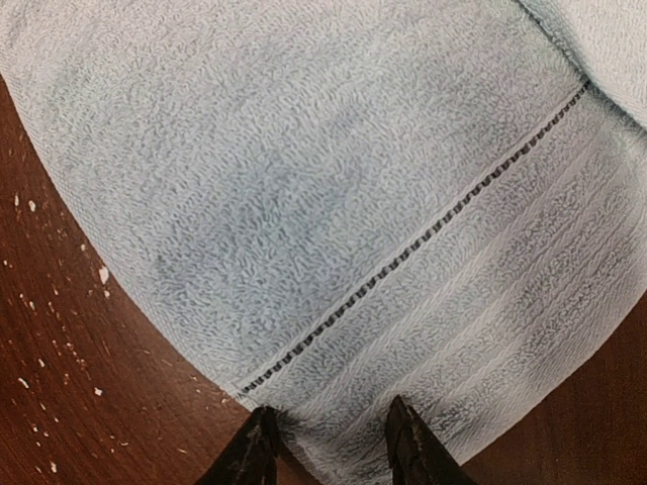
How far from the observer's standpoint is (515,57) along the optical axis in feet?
0.261

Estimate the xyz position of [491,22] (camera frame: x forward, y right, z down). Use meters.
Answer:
(0.078, 0.048, -0.064)

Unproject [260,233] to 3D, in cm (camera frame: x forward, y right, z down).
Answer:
(8.5, -1.7, -0.2)

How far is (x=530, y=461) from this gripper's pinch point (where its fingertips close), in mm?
79

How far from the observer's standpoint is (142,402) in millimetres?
91

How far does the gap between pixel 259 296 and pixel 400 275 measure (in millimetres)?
37

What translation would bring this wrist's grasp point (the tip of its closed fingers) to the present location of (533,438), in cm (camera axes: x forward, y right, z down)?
(0.1, 7.1, 1.6)

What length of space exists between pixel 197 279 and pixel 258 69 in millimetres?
58

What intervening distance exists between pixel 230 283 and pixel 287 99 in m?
0.049

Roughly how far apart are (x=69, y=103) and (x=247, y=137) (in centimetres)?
6.4

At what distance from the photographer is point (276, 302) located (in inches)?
3.43

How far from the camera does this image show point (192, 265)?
86 millimetres

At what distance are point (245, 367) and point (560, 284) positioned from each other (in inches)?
3.77

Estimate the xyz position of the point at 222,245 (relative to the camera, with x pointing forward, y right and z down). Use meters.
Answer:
(0.085, -0.027, 0.001)

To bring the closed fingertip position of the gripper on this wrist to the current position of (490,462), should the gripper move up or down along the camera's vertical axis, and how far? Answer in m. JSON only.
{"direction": "down", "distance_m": 0.023}

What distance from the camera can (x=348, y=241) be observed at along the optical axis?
85 mm

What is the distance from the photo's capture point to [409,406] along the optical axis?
0.285 feet

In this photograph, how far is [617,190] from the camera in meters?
0.083

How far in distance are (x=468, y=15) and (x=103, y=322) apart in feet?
0.466

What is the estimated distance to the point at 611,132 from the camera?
0.267ft

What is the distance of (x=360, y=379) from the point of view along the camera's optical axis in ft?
0.293

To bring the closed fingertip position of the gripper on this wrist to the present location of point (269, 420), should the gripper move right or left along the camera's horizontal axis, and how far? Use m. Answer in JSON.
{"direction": "left", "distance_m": 0.018}
